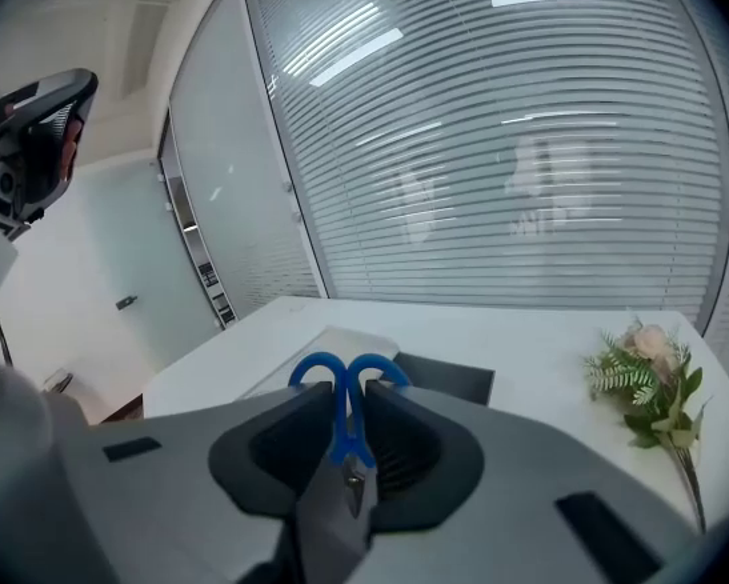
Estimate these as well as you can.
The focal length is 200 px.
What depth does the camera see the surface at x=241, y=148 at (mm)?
583 millimeters
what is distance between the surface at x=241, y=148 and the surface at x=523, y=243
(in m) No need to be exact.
0.93 meters
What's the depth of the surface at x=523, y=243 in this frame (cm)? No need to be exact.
35 centimeters
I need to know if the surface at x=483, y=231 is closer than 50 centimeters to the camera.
yes
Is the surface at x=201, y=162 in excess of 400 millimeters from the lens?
yes
